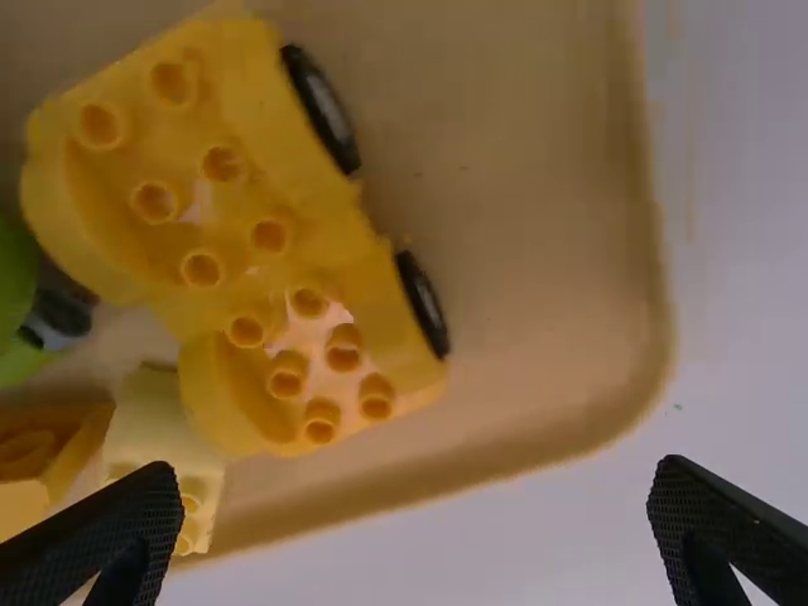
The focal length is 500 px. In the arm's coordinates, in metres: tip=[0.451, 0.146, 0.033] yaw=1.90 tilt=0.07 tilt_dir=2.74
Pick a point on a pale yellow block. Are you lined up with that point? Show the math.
Pale yellow block: pixel (163, 434)
Where the gripper would land: (411, 402)
Error right in the picture ~ -0.067 m
Error up in the picture ~ -0.015 m
Picture right, in the arm's axes = (cos(yaw), sin(yaw)) = (cos(1.90), sin(1.90)) = (-0.323, 0.946)
Picture up, in the arm's axes = (-sin(yaw), cos(yaw)) = (-0.946, -0.323)
Move = error right * picture right + error up * picture up = -0.067 * (-0.323, 0.946) + (-0.015) * (-0.946, -0.323) = (0.036, -0.059) m
Target = tip + move = (0.451, 0.146) + (0.036, -0.059) = (0.487, 0.087) m
Length of the move = sqrt(0.036**2 + (-0.059)**2) = 0.069 m
Lined up (within 0.02 m)? 0.069 >= 0.02, so no
